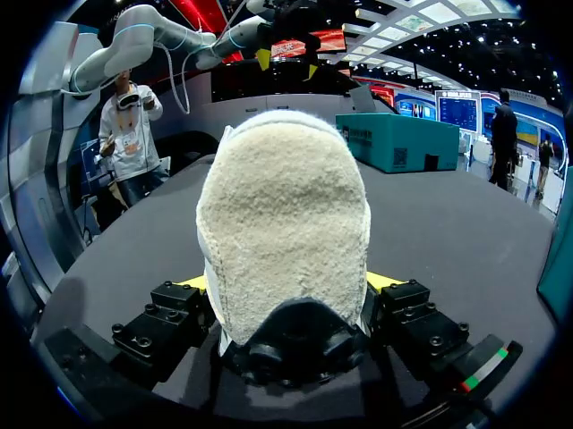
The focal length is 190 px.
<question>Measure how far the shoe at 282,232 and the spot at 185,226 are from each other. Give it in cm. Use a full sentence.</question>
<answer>The segment joining the shoe at 282,232 and the spot at 185,226 has a length of 24.8 centimeters.</answer>
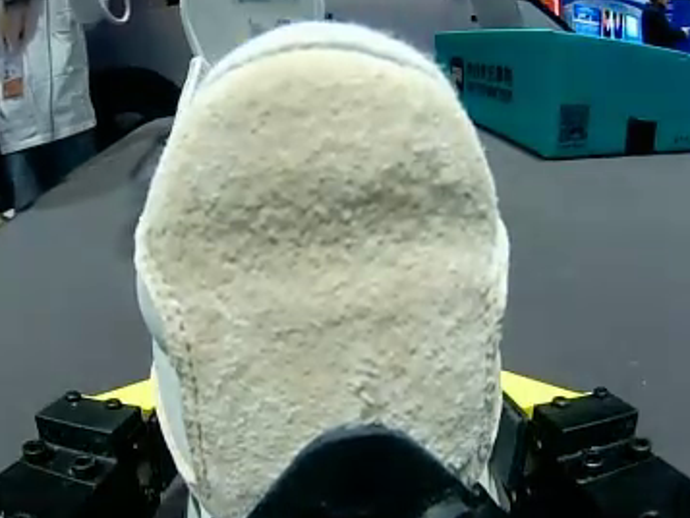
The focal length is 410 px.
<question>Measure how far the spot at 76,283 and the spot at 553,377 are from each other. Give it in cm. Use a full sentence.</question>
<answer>The segment joining the spot at 76,283 and the spot at 553,377 has a length of 28.2 centimeters.</answer>
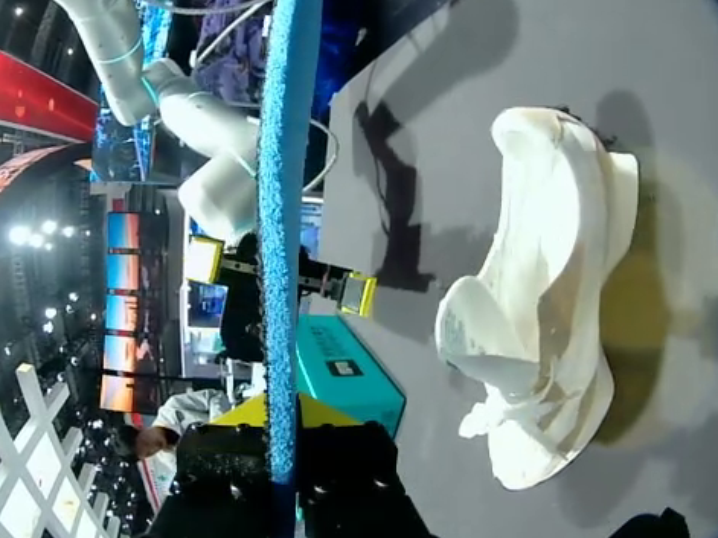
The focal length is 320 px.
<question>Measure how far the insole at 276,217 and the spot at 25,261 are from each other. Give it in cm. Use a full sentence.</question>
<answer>The segment joining the insole at 276,217 and the spot at 25,261 has a length of 561.6 centimeters.</answer>
